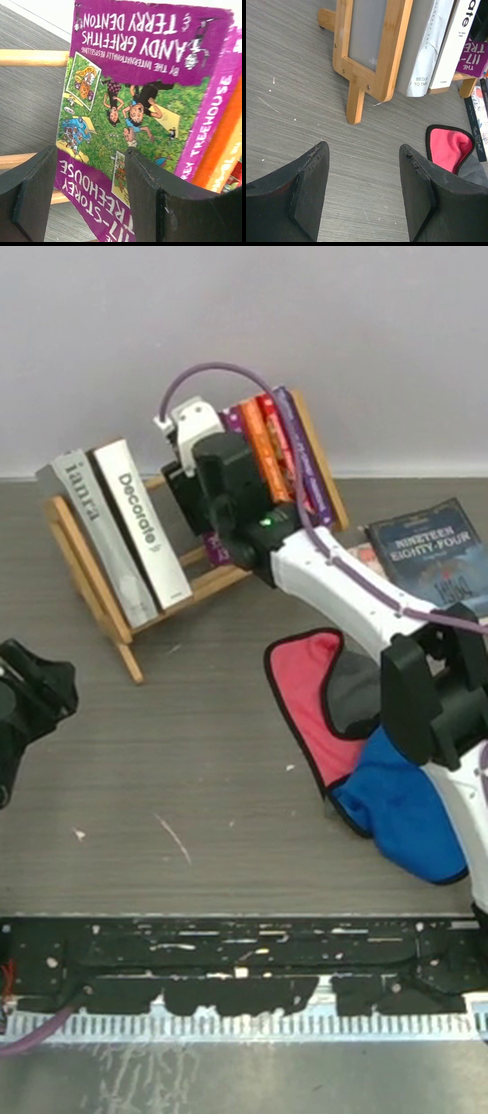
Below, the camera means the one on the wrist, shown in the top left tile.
Question: Moving forward 40mm along where it's aimed, does the hand stay short of the purple paperback at (x=120, y=101)?
Answer: No

Question: How much do the fingers need to go left or right to get in line with the purple paperback at (x=120, y=101)?
Answer: 21mm right

